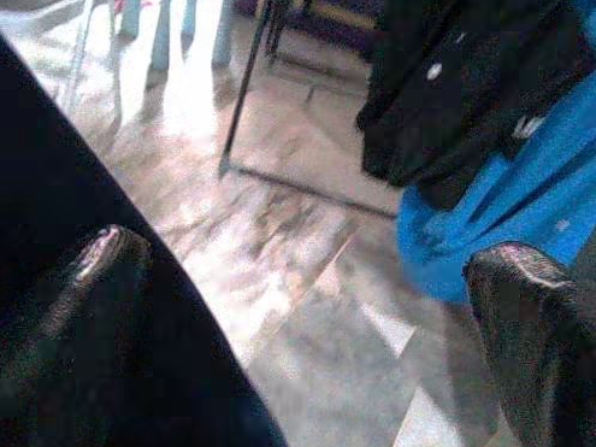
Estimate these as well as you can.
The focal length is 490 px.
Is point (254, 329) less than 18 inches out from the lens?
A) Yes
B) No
B) No
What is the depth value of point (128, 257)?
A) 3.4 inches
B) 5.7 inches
A) 3.4 inches
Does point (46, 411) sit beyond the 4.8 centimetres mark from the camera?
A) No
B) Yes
B) Yes
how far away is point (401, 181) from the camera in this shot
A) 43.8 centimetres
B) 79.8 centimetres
B) 79.8 centimetres
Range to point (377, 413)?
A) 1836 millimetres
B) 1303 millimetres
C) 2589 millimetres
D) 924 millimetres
D) 924 millimetres
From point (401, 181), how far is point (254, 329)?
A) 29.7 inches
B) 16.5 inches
B) 16.5 inches
